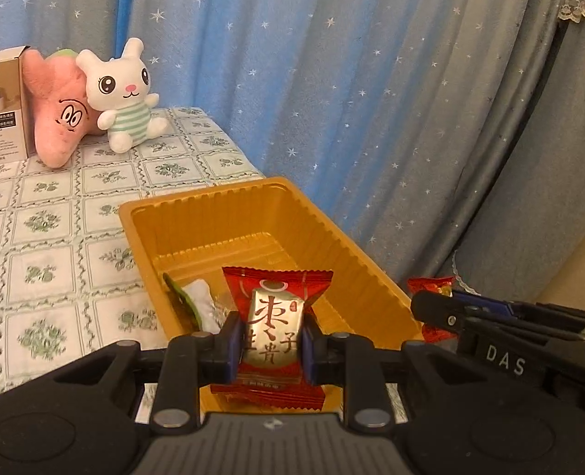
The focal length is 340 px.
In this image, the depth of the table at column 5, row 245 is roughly 31 cm.
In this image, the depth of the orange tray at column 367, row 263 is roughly 35 cm.
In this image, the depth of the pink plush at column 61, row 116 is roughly 45 cm.
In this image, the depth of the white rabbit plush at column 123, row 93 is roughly 47 cm.
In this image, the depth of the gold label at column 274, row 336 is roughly 13 cm.
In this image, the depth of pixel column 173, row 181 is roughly 49 cm.
